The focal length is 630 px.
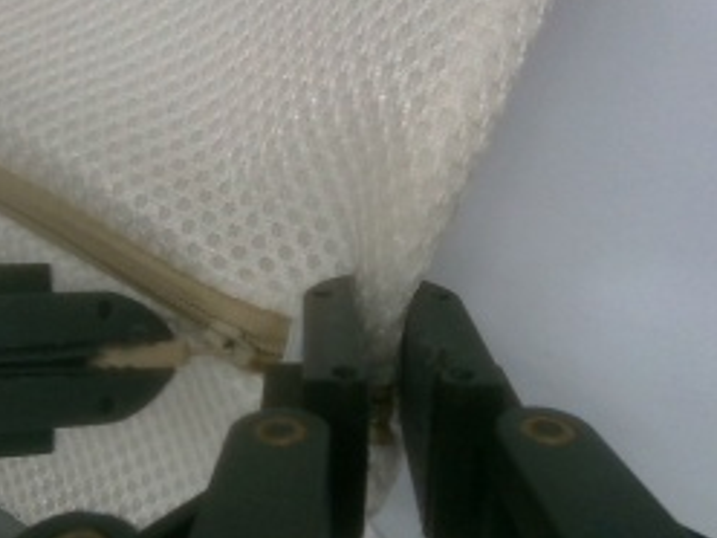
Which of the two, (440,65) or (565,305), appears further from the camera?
(565,305)

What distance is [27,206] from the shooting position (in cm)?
17.0

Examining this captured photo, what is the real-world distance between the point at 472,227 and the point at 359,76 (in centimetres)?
5.7

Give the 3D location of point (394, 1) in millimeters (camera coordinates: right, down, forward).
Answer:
(7, -51, 121)

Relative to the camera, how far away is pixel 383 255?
10.7 cm

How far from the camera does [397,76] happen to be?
0.12m

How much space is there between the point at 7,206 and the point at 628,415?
178mm

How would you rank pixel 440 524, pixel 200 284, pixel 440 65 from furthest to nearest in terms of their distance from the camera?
pixel 200 284 > pixel 440 65 > pixel 440 524

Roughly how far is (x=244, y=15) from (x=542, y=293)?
0.327 feet

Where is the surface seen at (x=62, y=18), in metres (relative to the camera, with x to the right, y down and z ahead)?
(-0.079, -0.066, 0.163)

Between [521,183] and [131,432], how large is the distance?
114 mm

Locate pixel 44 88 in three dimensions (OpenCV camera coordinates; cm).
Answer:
(-8.5, -4.9, 16.6)

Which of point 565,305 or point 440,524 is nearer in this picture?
point 440,524

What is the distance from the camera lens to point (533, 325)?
165mm

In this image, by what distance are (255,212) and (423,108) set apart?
4.4 centimetres

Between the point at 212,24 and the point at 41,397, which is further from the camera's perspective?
the point at 212,24

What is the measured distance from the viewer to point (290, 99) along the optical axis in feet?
0.44

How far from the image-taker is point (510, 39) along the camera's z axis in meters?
0.10

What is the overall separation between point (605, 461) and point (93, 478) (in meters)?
0.13

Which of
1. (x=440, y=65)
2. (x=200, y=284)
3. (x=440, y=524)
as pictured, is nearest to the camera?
(x=440, y=524)

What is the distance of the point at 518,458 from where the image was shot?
64 mm

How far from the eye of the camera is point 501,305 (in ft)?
0.54

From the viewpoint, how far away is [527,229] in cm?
16.2
